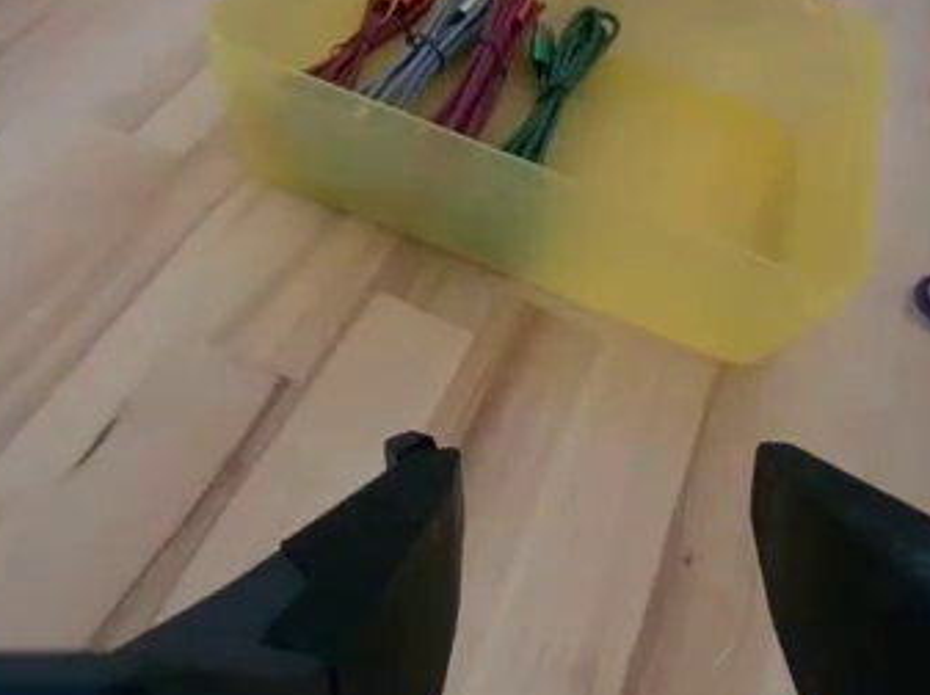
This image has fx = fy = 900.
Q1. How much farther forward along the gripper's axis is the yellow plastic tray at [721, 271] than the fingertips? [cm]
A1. 22.3 centimeters.

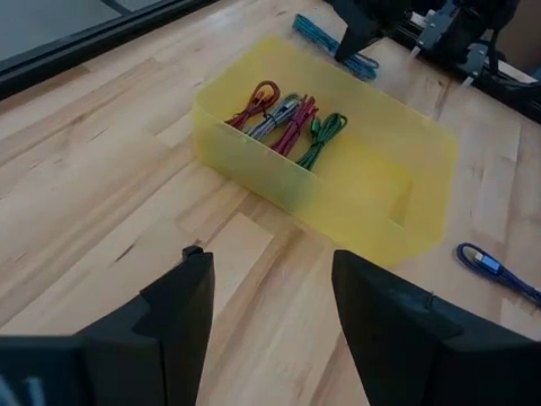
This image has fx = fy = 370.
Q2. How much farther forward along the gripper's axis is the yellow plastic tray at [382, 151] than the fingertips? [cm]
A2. 36.4 centimeters.

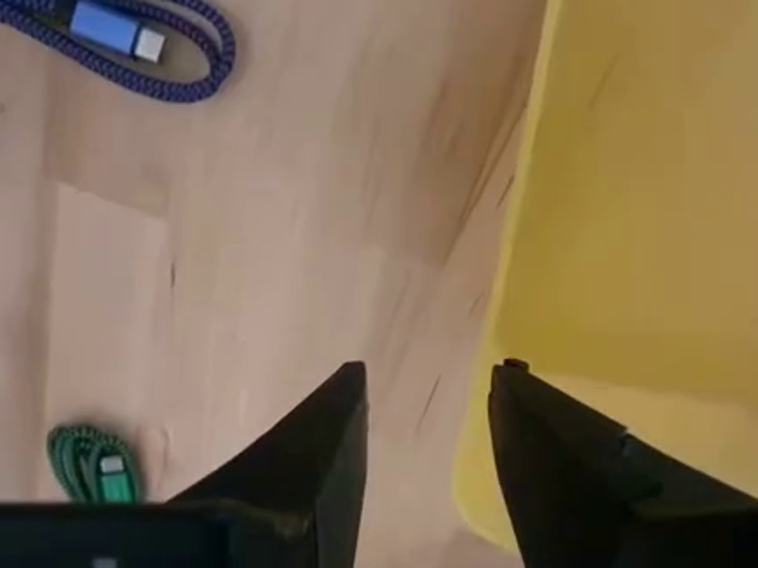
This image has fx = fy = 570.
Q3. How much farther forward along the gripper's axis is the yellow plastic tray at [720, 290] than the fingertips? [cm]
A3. 5.9 centimeters.

